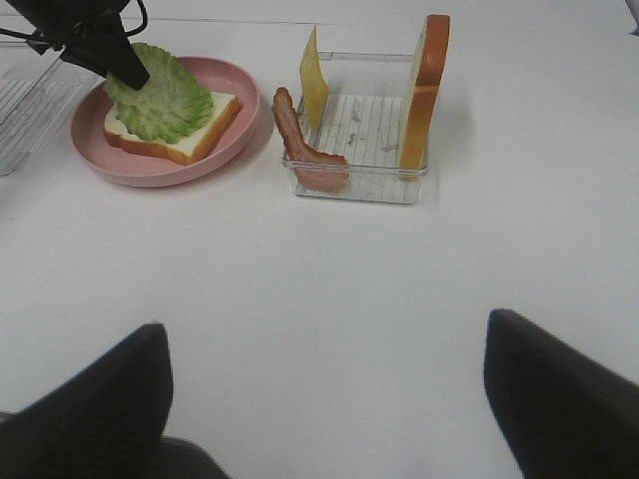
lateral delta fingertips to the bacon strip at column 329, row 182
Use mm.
right 17mm
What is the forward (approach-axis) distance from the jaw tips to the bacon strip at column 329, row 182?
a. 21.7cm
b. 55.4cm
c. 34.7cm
c
